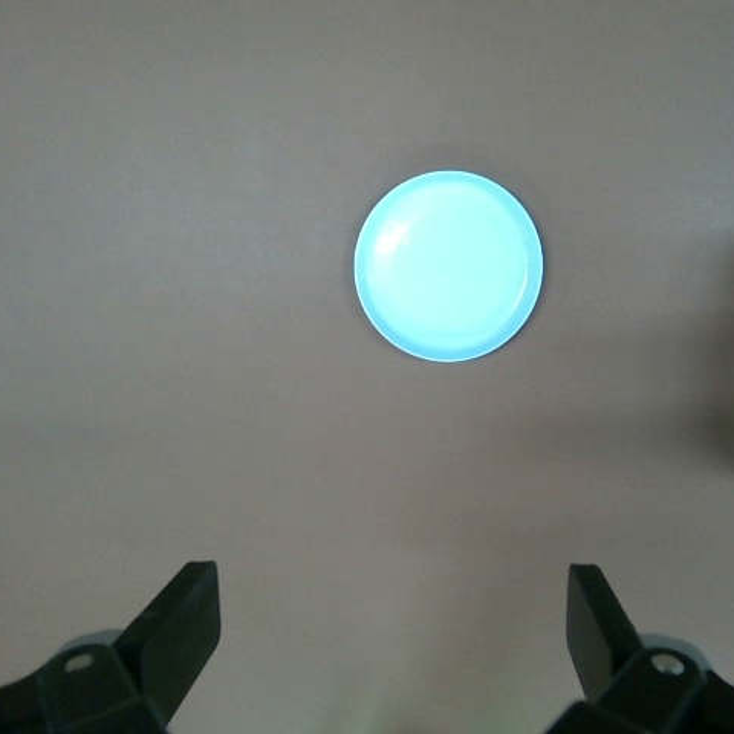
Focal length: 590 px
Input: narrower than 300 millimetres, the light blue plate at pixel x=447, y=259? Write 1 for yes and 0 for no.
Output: 1
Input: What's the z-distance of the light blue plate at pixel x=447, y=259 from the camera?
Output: The camera is 59.4 centimetres from the light blue plate at pixel x=447, y=259.
